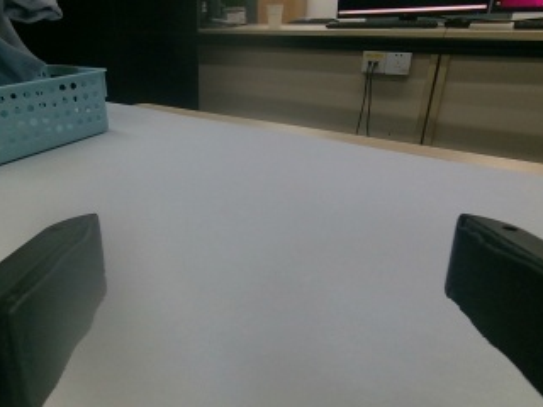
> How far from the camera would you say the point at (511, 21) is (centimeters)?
about 145.0 cm
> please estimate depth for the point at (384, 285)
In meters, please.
about 0.229 m
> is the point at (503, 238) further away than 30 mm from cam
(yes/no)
yes
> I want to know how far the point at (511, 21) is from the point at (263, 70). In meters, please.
about 0.962 m
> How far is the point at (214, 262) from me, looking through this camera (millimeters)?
about 246 mm
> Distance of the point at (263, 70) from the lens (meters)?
about 1.666 m
